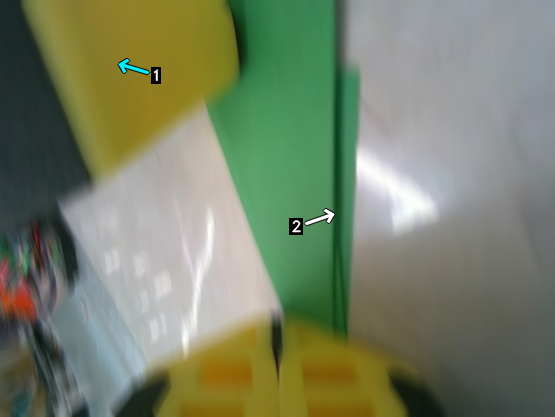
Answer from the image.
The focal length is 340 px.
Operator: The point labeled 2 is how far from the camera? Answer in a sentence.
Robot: The distance from the camera to the point labeled 2 is 0.069 metres.
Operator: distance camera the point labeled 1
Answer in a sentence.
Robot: The z-distance from the camera to the point labeled 1 is 0.052 metres.
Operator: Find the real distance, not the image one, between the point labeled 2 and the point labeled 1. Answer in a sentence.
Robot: The point labeled 1 lies at a distance from the point labeled 2 of about 0.046 metres.
